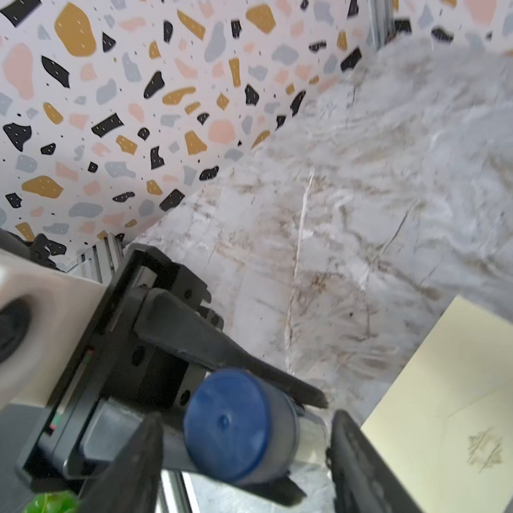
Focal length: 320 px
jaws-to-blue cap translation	Left: 0.4 centimetres, up: 1.2 centimetres, back: 0.7 centimetres.
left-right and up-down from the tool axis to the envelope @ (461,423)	Right: 19.5 centimetres, down: 17.8 centimetres.
